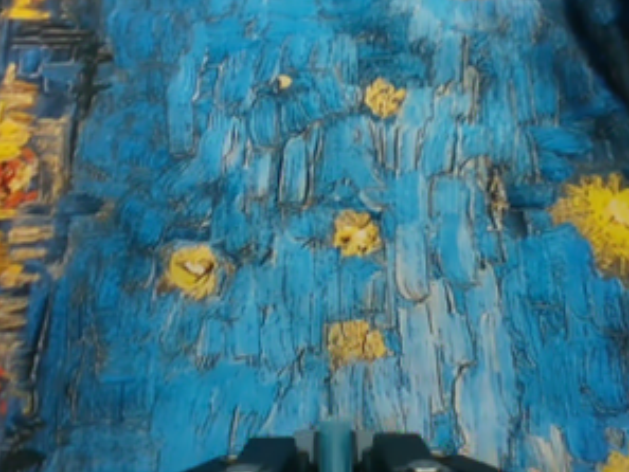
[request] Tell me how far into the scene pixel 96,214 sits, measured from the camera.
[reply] The camera is separated from pixel 96,214 by 16.1 inches.
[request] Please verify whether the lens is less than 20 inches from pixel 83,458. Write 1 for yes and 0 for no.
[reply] 1
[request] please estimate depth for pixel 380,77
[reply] Pixel 380,77 lies at roughly 18.2 inches from the camera.
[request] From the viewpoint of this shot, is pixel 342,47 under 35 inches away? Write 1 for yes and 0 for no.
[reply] 1
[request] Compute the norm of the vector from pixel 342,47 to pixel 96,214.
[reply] The straight-line distance between pixel 342,47 and pixel 96,214 is 5.9 inches.
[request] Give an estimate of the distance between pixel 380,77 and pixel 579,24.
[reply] Straight-line distance, pixel 380,77 to pixel 579,24: 4.3 inches.
